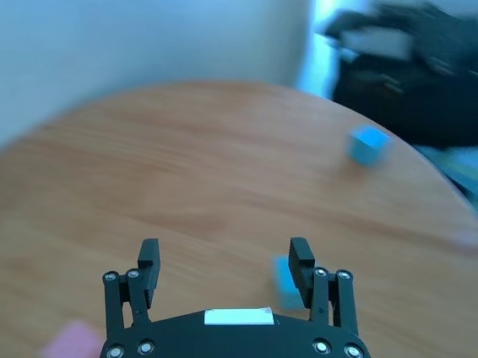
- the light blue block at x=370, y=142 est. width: 1.5 inches
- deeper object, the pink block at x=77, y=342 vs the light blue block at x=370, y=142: the light blue block
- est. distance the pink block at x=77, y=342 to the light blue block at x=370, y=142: 13.3 inches
